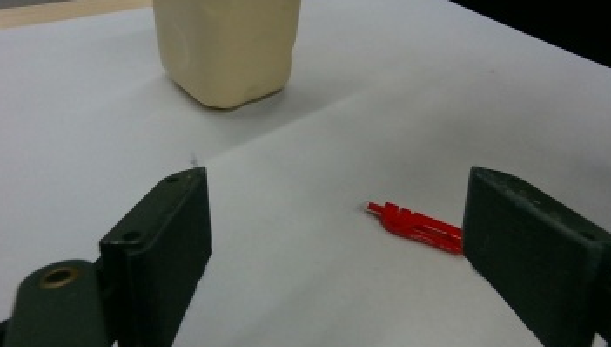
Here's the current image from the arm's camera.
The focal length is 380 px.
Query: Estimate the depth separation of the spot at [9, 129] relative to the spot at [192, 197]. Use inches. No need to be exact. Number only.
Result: 6
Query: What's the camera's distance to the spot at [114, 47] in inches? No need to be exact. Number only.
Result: 13
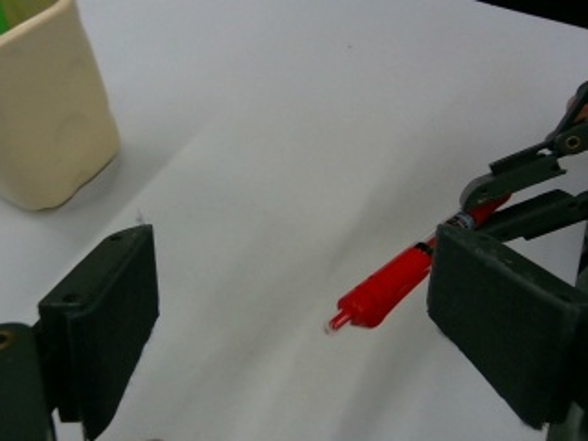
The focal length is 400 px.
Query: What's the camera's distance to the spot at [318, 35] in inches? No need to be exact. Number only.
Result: 15
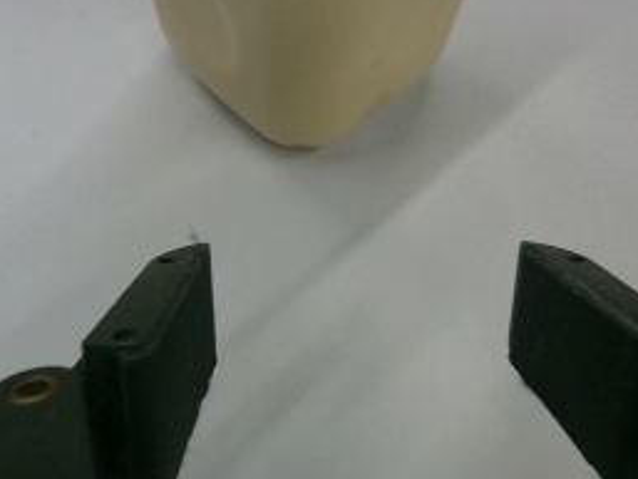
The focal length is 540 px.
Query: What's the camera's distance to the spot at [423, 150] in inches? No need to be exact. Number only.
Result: 8
